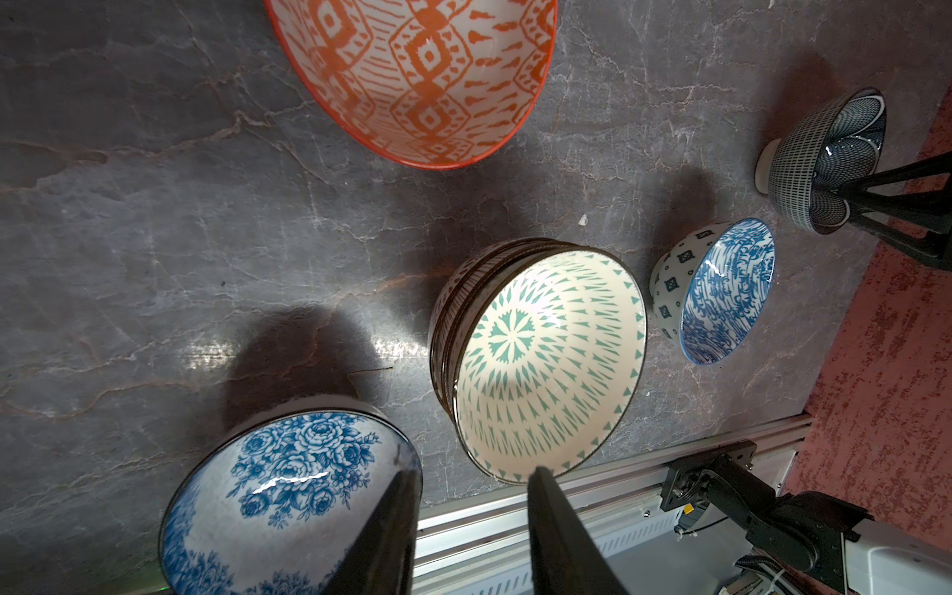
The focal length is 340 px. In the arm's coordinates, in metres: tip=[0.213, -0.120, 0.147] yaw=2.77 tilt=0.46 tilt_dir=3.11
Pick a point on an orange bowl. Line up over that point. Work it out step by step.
Orange bowl: pixel (424, 73)
Going straight down, the gripper lands at: (380, 315)
Gap right in the picture ≈ 0.031 m
Gap up in the picture ≈ 0.126 m
Picture right, in the arm's axes = (cos(yaw), sin(yaw)) = (cos(2.77), sin(2.77)) = (-0.932, 0.363)
Picture up, in the arm's axes = (-sin(yaw), cos(yaw)) = (-0.363, -0.932)
Move = gap right · picture right + gap up · picture up = 0.031 · (-0.932, 0.363) + 0.126 · (-0.363, -0.932) = (-0.075, -0.106) m
Target = tip + move = (0.213, -0.120) + (-0.075, -0.106) = (0.138, -0.226) m
Distance to move = √((-0.075)² + (-0.106)²) = 0.130 m
Lined up to begin with (within 0.02 m)? 0.130 ≥ 0.02, so no
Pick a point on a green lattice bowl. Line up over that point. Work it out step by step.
Green lattice bowl: pixel (540, 356)
Going straight down, the gripper lands at: (380, 315)
Gap right in the picture ≈ 0.092 m
Gap up in the picture ≈ -0.026 m
Picture right, in the arm's axes = (cos(yaw), sin(yaw)) = (cos(2.77), sin(2.77)) = (-0.932, 0.363)
Picture up, in the arm's axes = (-sin(yaw), cos(yaw)) = (-0.363, -0.932)
Move = gap right · picture right + gap up · picture up = 0.092 · (-0.932, 0.363) + (-0.026) · (-0.363, -0.932) = (-0.076, 0.058) m
Target = tip + move = (0.213, -0.120) + (-0.076, 0.058) = (0.137, -0.062) m
Distance to move = √((-0.076)² + 0.058²) = 0.096 m
Lined up to begin with (within 0.02 m)? 0.096 ≥ 0.02, so no
